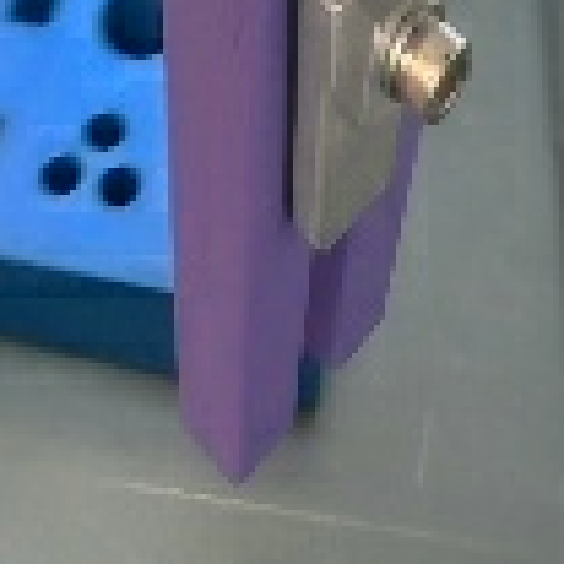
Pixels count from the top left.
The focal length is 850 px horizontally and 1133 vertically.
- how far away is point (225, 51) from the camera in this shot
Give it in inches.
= 5.2
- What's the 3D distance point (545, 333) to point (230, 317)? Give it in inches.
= 10.6
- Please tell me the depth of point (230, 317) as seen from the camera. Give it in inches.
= 6.4
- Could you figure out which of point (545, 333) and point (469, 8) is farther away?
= point (469, 8)
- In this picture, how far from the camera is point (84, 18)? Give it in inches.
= 16.3
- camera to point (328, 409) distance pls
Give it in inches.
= 14.8
